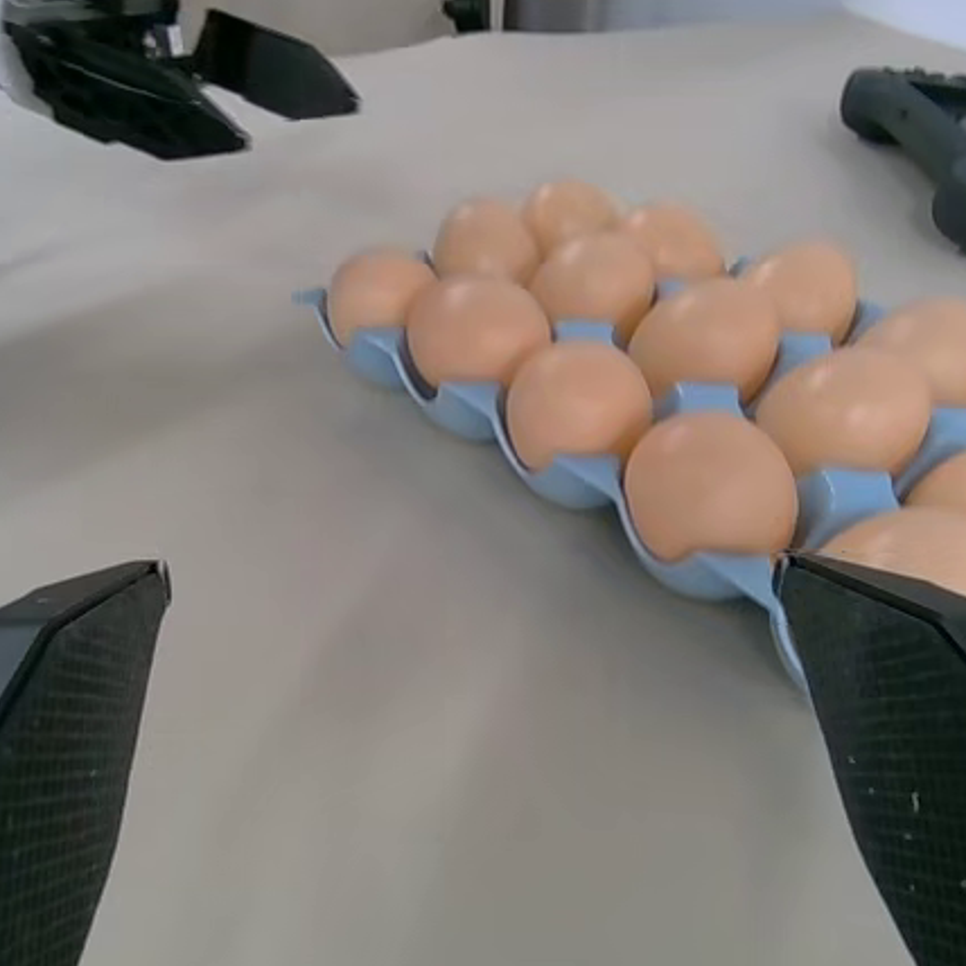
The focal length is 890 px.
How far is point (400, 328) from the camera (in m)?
0.305
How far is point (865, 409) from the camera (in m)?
0.246
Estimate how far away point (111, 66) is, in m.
0.321
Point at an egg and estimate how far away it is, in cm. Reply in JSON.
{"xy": [707, 481], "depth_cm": 22.8}
